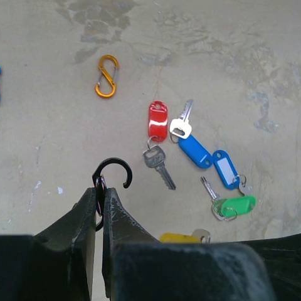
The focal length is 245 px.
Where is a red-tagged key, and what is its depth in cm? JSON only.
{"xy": [158, 120], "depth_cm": 27.6}
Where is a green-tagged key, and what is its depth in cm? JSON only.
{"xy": [237, 205], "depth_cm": 27.2}
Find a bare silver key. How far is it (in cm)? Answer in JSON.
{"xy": [158, 164], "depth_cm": 26.9}
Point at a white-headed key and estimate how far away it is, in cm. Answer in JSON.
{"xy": [181, 127], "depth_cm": 28.2}
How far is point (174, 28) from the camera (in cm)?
31.1
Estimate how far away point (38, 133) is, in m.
0.247
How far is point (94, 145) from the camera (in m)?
0.258
